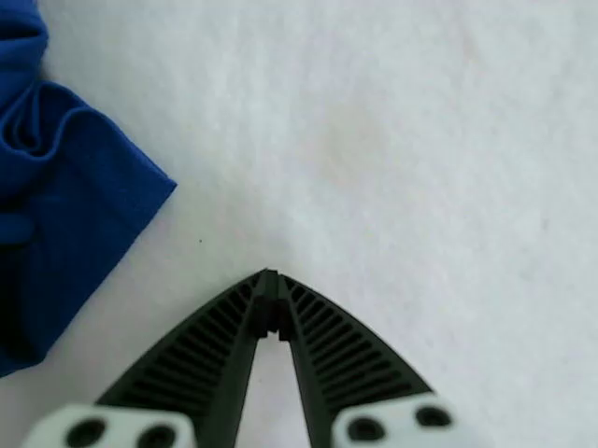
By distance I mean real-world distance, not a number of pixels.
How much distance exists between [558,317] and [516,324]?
0.038 feet

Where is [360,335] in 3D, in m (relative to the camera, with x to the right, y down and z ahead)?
(0.014, 0.026, 0.098)

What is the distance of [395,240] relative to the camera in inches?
4.84

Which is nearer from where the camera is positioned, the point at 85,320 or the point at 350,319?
the point at 350,319

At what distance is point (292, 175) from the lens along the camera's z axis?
0.12 meters

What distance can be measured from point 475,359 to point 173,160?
107 mm

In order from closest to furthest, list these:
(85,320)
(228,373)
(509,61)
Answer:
(228,373), (509,61), (85,320)

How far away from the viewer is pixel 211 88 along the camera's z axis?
0.12 metres

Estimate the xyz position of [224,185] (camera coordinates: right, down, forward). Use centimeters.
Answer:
(-2.2, -1.2, 12.5)

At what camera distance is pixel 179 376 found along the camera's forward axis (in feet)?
0.28

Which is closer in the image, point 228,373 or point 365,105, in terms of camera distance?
point 228,373

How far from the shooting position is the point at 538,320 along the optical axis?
0.12m

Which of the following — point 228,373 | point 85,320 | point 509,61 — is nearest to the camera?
point 228,373

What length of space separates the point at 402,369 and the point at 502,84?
0.263 feet

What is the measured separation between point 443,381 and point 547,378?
0.096ft

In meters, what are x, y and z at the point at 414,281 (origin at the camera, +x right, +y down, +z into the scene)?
(0.034, 0.017, 0.124)

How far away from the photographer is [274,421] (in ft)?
0.44

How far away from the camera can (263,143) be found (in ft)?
0.40

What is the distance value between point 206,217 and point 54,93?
5.5 cm

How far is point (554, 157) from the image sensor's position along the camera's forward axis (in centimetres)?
11.5

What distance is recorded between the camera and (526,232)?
11.8cm
